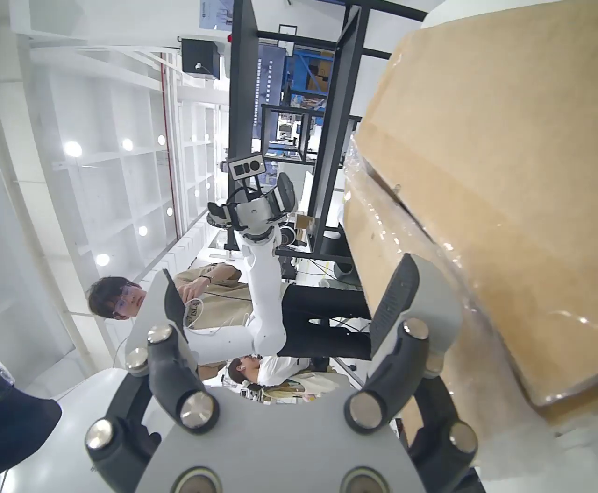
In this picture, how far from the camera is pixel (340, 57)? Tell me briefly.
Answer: Around 0.82 m.
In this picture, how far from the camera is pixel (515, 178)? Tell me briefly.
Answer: Around 0.10 m.
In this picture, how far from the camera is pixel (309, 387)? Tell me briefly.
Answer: Around 1.29 m.
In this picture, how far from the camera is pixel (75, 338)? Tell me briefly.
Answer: Around 3.30 m.
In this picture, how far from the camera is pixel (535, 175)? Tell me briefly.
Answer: Around 0.09 m.
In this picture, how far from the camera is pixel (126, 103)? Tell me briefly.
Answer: Around 3.97 m.
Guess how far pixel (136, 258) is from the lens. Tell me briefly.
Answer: Approximately 4.54 m.
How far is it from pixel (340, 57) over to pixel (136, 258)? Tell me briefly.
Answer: I get 5.16 m.
